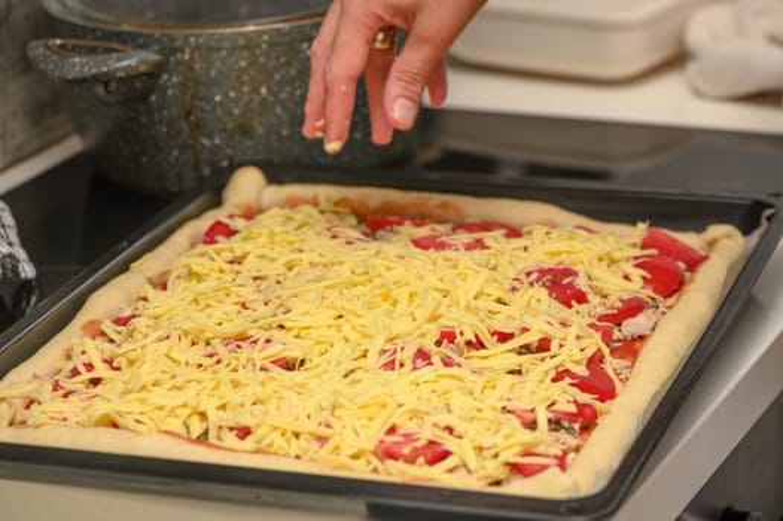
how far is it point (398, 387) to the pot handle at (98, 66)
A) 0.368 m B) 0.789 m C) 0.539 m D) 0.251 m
A)
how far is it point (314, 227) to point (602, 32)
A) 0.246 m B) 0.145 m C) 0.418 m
C)
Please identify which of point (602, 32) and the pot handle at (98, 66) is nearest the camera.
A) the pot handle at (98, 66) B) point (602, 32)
A)
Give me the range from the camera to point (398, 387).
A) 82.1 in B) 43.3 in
B)
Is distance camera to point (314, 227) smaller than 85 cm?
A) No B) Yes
A)
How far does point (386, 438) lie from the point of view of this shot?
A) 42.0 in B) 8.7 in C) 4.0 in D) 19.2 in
A)
